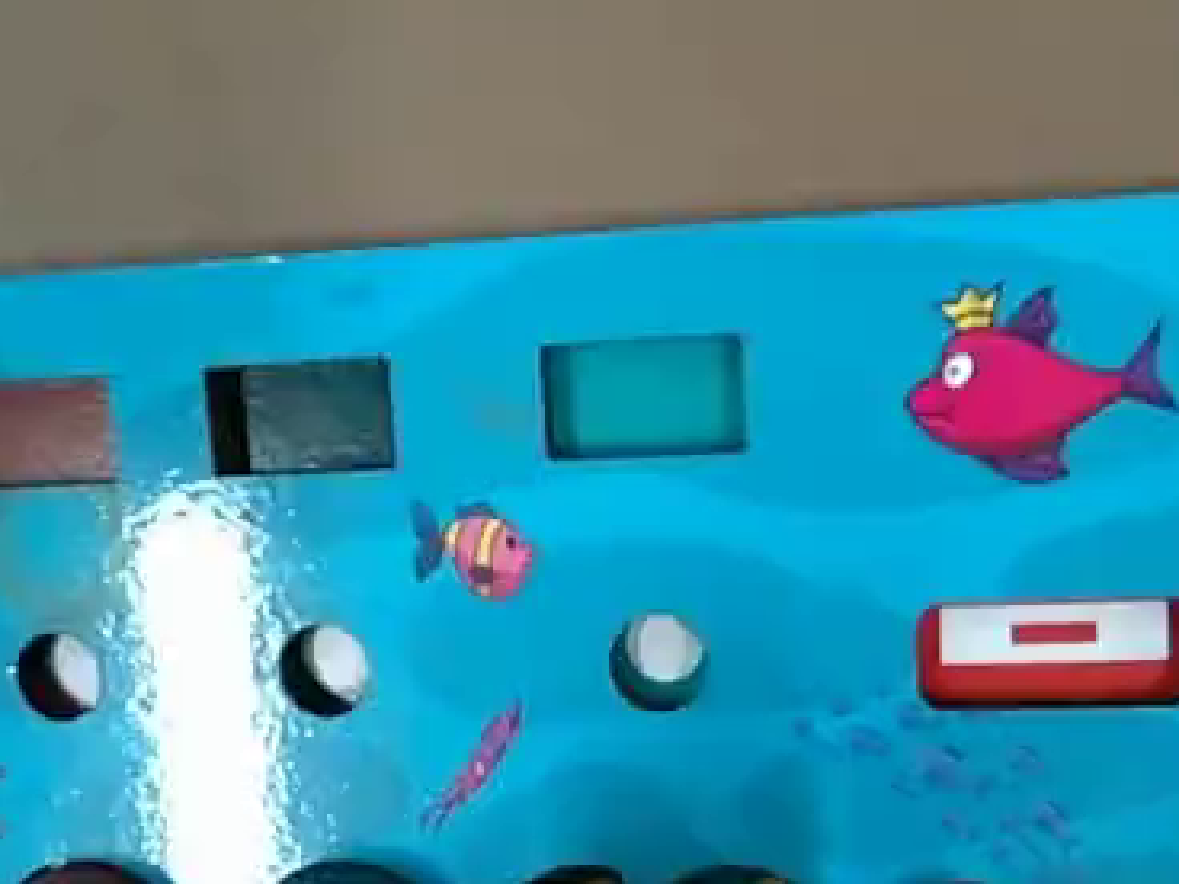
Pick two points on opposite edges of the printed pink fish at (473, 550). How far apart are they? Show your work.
Actual size ≈ 1.5 cm
Opposite edges: (418, 550), (533, 550)
Size in pixels = 533 − 418 = 115 px
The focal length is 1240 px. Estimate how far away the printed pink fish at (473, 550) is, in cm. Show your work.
Depth = focal length × actual size / size in pixels = 1240 × 1.5 / 115 = 16.2 cm
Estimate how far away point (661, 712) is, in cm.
15.8
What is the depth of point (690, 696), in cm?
15.7
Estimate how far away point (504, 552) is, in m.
0.158
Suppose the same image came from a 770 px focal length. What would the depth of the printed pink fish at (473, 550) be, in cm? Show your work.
Depth = focal length × actual size / size in pixels = 770 × 1.5 / 115 = 10.0 cm
